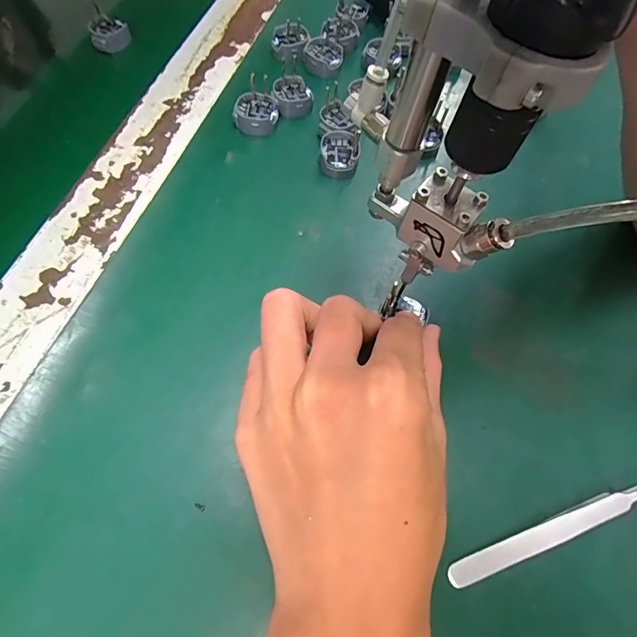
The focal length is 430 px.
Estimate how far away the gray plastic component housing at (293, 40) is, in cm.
31.8
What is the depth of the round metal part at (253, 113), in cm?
28.7
